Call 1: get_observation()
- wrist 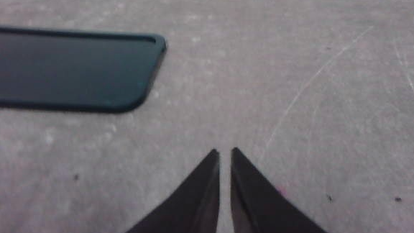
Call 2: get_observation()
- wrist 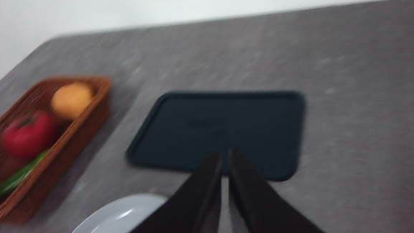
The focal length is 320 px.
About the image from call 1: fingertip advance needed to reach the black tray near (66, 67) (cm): 25.3
